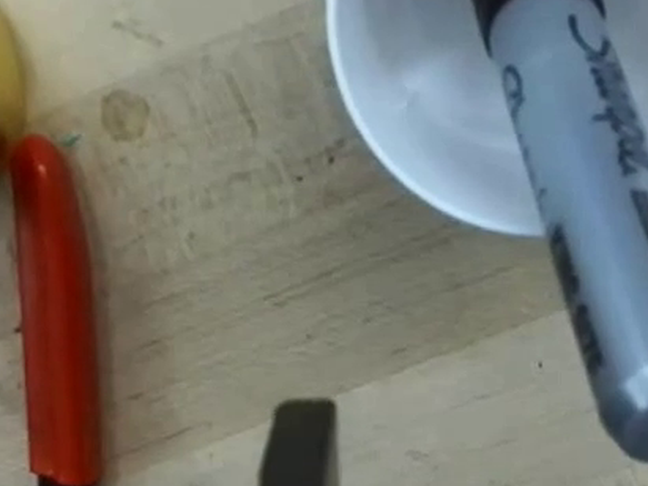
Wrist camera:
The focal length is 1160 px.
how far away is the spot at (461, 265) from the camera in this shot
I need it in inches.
~11.3 inches.
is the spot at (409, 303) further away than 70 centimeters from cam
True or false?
False.
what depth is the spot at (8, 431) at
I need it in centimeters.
~31.2 centimeters.
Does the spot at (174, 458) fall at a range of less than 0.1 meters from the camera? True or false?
False.
